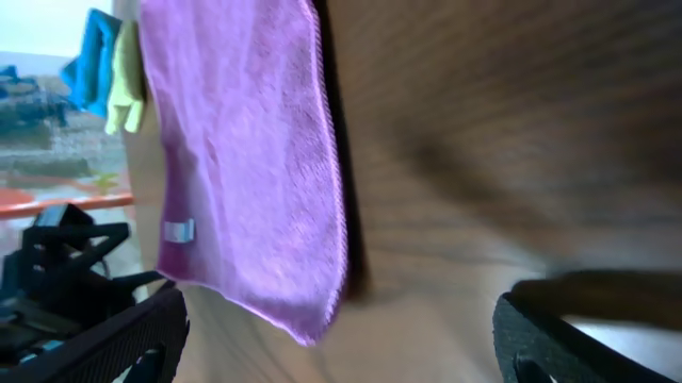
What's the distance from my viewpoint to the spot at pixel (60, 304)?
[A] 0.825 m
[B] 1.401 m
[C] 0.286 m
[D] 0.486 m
C

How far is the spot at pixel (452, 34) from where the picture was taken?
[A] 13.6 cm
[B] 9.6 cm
B

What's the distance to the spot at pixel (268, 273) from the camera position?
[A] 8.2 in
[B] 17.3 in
A

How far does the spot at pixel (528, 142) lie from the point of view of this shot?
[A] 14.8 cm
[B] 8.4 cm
B

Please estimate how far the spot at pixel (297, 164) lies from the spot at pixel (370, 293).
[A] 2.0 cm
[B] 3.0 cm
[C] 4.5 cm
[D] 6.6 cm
D

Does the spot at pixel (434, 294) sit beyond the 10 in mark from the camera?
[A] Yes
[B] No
B

